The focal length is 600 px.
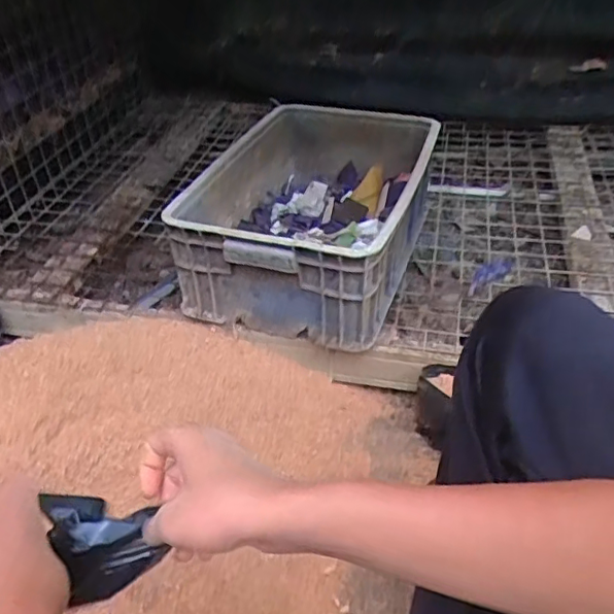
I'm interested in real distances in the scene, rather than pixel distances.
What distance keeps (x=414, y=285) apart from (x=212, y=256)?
0.564 meters

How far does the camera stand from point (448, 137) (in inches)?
61.10

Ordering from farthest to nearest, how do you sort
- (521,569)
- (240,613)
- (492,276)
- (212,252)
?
(492,276) > (212,252) > (240,613) > (521,569)

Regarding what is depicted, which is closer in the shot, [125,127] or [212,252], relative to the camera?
[212,252]

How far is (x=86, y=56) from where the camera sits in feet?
4.884

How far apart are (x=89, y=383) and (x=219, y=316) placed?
0.250 m

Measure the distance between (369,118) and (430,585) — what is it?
40.76 inches

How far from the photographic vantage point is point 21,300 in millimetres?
1058

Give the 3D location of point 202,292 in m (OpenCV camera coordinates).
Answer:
(-0.166, -0.024, 0.945)

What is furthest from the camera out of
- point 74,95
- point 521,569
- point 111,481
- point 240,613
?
point 74,95

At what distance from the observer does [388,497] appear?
0.351 meters

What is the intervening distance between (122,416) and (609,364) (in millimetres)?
608

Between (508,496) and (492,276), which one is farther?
(492,276)

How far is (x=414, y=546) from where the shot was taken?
1.121ft

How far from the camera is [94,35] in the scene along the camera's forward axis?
1.516 meters

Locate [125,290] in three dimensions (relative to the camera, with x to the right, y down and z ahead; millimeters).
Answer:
(-399, -37, 1307)

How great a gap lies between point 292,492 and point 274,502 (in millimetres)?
12

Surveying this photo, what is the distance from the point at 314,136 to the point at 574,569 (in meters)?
1.132

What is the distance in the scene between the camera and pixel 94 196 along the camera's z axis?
1.368 metres

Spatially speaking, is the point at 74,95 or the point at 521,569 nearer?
the point at 521,569

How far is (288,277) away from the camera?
2.830 feet

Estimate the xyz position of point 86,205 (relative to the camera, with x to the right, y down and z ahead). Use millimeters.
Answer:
(-502, -230, 1352)

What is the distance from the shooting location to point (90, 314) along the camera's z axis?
1.031 m
